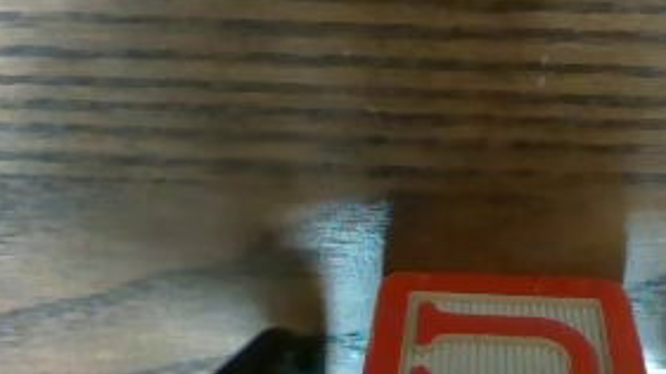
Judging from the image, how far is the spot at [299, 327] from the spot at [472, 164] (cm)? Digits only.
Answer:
3
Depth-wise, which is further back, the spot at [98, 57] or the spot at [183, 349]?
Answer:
spot at [183, 349]
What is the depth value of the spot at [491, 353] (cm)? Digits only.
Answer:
8
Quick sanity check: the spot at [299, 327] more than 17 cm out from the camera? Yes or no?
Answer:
No.
